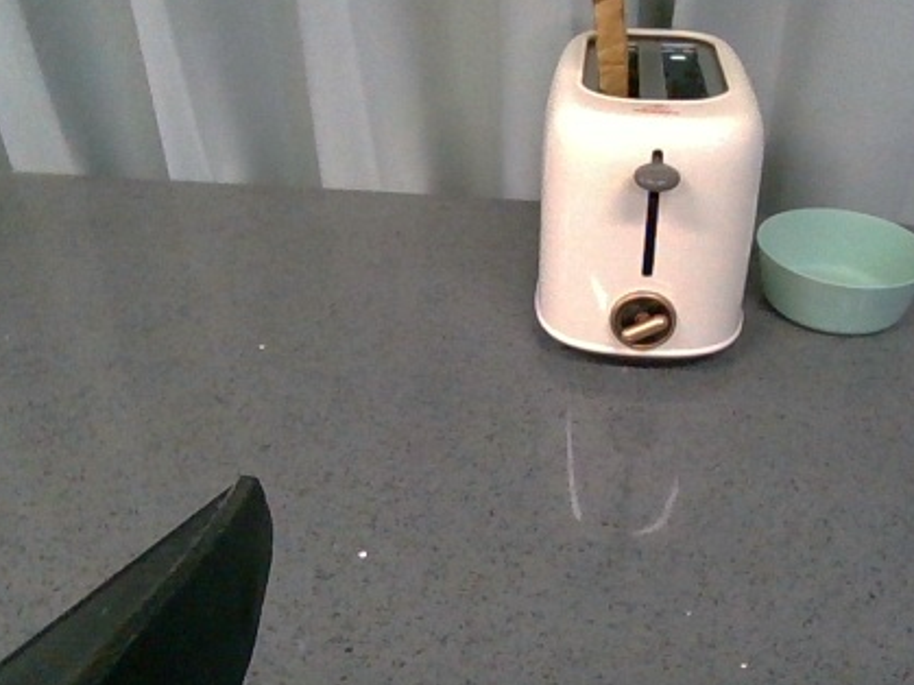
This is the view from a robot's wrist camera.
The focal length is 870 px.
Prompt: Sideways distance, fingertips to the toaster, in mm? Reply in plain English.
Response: Probably 55 millimeters right.

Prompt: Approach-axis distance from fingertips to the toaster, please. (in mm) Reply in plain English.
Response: 366 millimeters along the approach axis.

